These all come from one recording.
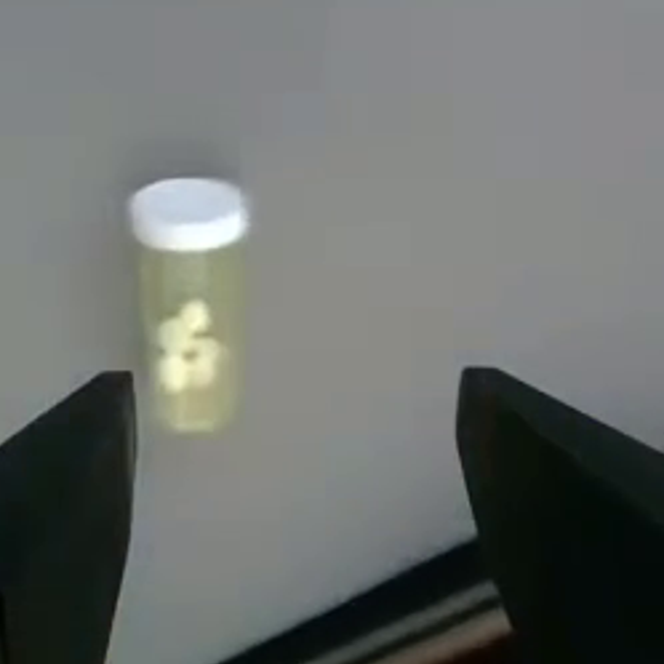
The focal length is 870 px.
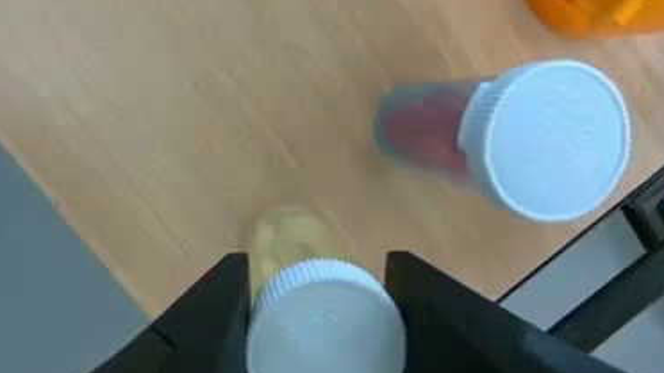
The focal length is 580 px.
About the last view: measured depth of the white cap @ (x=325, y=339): 9cm
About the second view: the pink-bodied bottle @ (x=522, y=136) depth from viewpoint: 9cm
